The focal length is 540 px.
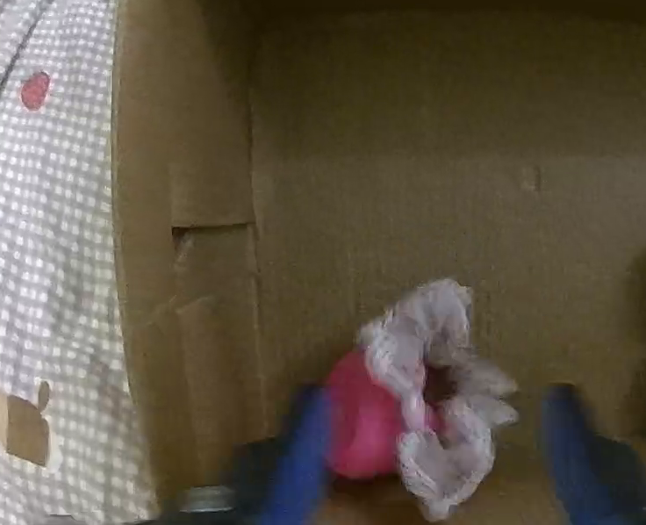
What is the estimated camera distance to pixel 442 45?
0.616 feet

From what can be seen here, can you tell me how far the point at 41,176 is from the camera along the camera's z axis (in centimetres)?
24.3

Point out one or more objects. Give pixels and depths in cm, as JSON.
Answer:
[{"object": "grey-checked sheet", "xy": [5, 217], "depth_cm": 23.8}]

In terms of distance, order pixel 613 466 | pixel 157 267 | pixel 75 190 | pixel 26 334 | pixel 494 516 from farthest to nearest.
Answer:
pixel 75 190 > pixel 26 334 > pixel 494 516 > pixel 157 267 > pixel 613 466

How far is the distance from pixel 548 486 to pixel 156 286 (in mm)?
148

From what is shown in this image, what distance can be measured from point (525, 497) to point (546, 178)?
11.8 cm

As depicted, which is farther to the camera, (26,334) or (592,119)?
(26,334)

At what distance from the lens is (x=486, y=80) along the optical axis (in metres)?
0.188

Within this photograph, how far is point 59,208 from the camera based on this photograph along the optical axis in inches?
9.40

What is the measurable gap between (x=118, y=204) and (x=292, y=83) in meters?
0.115

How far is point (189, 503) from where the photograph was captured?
0.083 metres

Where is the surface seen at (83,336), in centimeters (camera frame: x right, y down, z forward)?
(-10.7, 3.2, 22.2)

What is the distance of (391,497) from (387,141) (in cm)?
12.8

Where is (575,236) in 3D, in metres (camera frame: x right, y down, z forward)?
(0.095, -0.010, 0.188)

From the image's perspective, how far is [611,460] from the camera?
80 mm

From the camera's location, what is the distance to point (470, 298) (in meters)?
0.192

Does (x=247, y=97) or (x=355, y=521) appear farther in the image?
(x=247, y=97)

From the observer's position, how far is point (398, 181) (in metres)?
0.194
